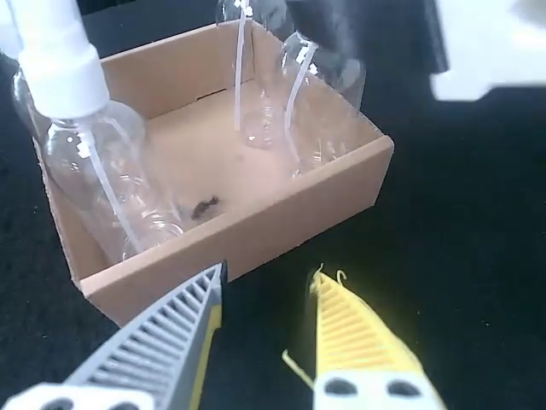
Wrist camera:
| the spot at pixel column 436, row 216 depth | 232 millimeters |
| deeper of the cardboard box @ column 255, row 226 and the spot at pixel column 29, row 31 | The cardboard box @ column 255, row 226 |
| range offset the spot at pixel column 25, row 377 behind the spot at pixel column 51, row 89 | 71 millimeters |
| the spot at pixel column 383, row 108 distance from lens | 294 millimeters |
